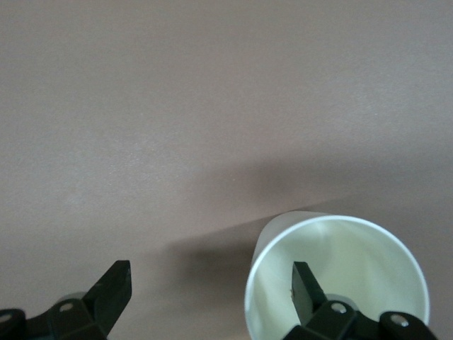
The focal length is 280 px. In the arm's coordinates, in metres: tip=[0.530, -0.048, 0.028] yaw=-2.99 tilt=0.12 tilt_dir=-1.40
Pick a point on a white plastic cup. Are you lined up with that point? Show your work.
White plastic cup: pixel (357, 261)
Spot straight below the gripper: (214, 261)
Gap right in the picture ≈ 0.095 m
Gap up in the picture ≈ 0.002 m
Picture right, in the arm's axes = (cos(yaw), sin(yaw)) = (cos(-2.99), sin(-2.99)) = (-0.989, -0.151)
Picture up, in the arm's axes = (-sin(yaw), cos(yaw)) = (0.151, -0.989)
Move = gap right × picture right + gap up × picture up = 0.095 × (-0.989, -0.151) + 0.002 × (0.151, -0.989) = (-0.094, -0.016) m
Goal = tip + move = (0.530, -0.048) + (-0.094, -0.016) = (0.436, -0.064) m
Distance to move = √((-0.094)² + (-0.016)²) = 0.095 m
Lined up (within 0.02 m)? 0.095 ≥ 0.02, so no
